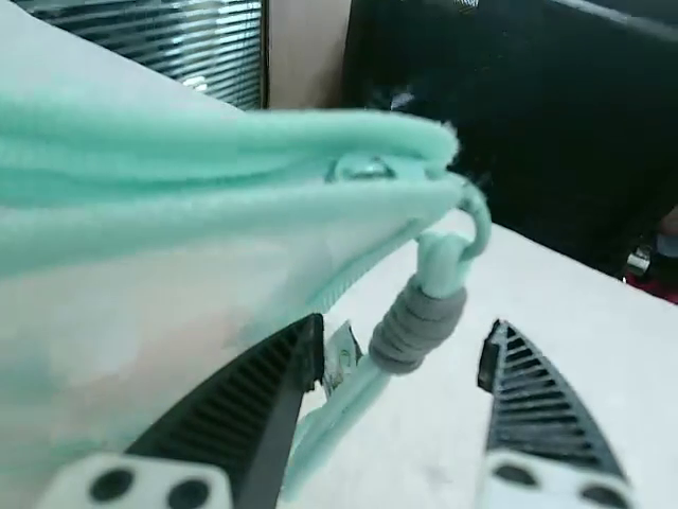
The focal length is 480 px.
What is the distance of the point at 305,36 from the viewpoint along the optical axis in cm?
116.0

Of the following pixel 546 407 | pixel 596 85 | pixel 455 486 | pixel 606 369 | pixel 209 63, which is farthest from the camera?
pixel 209 63

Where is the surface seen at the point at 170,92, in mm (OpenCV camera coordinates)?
(-190, -173, 511)

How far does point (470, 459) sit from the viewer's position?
0.262 metres

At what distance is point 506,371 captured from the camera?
0.115 metres

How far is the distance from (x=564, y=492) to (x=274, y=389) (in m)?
0.057

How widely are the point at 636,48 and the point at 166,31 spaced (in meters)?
0.800

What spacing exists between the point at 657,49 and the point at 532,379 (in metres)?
0.488

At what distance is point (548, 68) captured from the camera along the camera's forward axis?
0.516 meters

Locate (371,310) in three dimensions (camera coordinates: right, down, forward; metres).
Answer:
(0.016, 0.039, 0.335)

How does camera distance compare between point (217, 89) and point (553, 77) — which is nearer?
point (553, 77)

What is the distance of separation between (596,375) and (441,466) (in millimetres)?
151

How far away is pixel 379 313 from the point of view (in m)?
0.335

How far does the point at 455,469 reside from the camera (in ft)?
0.839

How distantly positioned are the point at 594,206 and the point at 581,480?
58.6 centimetres

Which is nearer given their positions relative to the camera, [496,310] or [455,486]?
[455,486]

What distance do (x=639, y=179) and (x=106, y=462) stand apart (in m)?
0.618

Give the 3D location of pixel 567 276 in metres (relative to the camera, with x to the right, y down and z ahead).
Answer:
(0.194, 0.019, 0.425)

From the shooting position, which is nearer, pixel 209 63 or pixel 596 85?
pixel 596 85

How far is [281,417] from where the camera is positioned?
0.100 m

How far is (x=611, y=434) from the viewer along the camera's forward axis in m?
0.299

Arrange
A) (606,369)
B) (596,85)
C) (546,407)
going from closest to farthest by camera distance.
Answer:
(546,407), (606,369), (596,85)

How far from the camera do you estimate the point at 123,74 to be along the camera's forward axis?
52.0cm
